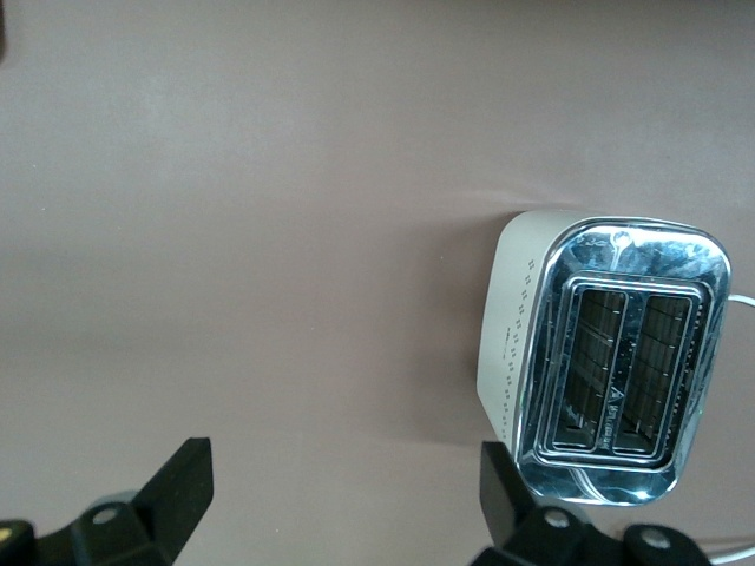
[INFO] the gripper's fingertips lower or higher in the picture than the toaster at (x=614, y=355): lower
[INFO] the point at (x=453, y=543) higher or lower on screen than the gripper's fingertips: lower
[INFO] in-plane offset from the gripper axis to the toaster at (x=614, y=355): right: 0.201 metres, then down: 0.020 metres
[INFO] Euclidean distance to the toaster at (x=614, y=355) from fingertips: 0.284 metres
